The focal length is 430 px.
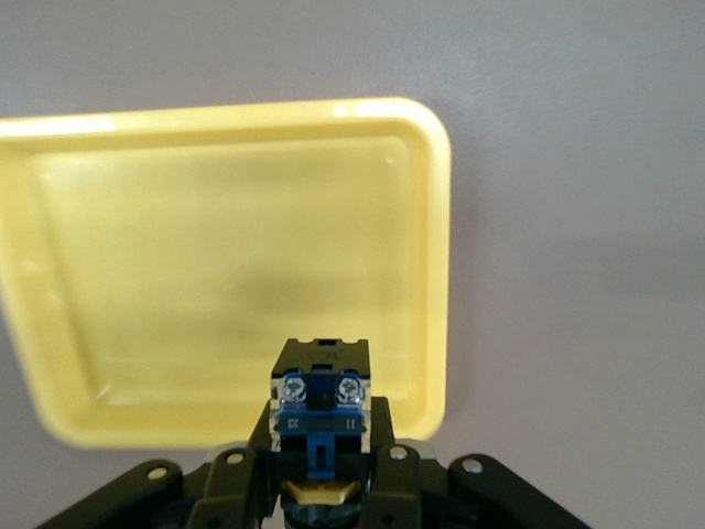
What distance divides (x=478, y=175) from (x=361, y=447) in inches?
9.01

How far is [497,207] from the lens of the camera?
306mm

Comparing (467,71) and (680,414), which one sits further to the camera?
(680,414)

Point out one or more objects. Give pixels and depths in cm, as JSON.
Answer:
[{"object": "yellow button", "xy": [320, 413], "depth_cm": 12.4}]

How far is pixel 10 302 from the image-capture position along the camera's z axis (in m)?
0.320

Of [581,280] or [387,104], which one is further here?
[581,280]

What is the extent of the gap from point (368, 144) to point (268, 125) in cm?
6.9

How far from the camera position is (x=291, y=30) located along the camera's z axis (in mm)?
276

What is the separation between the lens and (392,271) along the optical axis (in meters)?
0.325

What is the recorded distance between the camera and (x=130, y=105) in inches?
11.64

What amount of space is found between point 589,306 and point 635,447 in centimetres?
14.3

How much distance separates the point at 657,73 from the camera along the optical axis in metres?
0.273

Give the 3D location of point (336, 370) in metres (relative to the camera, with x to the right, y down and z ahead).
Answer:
(-0.006, 0.031, 0.128)

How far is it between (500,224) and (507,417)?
0.549ft

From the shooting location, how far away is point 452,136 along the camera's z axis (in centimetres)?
29.2

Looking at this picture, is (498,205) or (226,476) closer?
(226,476)

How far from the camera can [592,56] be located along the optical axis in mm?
272

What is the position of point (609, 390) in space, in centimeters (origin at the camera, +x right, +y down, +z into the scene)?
(20.9, 10.2, 34.6)
